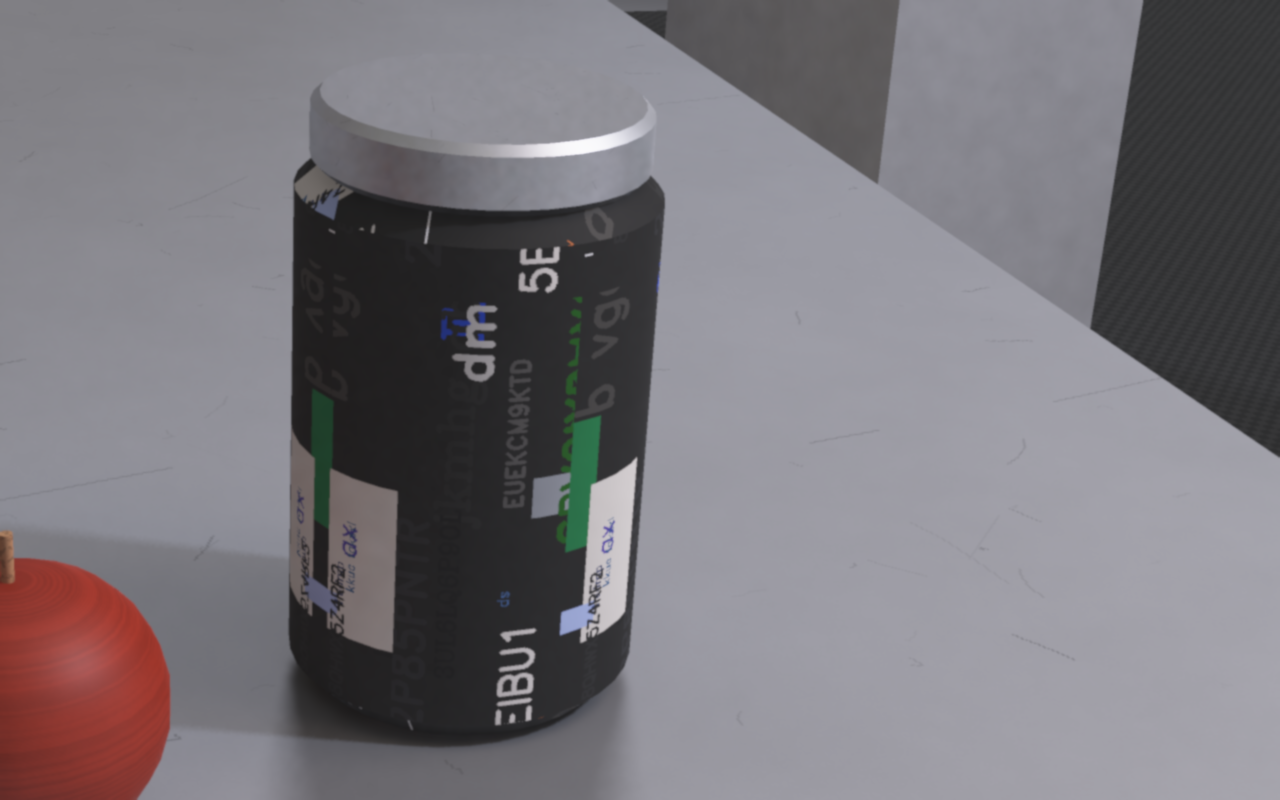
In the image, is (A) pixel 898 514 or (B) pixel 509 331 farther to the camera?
(A) pixel 898 514

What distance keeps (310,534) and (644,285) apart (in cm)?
9.2

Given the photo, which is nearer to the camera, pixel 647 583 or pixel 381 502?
pixel 381 502

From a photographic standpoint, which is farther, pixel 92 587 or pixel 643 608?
pixel 643 608

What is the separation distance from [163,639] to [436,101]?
0.488 feet

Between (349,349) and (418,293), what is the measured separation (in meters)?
0.023

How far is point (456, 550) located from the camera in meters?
0.471

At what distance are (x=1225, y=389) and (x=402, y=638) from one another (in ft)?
9.383

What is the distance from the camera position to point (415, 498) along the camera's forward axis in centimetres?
46.8

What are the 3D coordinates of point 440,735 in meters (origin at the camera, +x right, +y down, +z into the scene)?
(-0.044, 0.074, 0.495)

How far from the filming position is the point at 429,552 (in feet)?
1.548

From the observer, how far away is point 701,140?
36.65 inches

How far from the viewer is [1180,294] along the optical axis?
140.09 inches

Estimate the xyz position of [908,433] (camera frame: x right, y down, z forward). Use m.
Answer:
(0.080, 0.010, 0.667)

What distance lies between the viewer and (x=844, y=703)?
520 mm

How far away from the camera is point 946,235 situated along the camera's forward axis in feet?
2.755

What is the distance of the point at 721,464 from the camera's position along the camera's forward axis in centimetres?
63.7
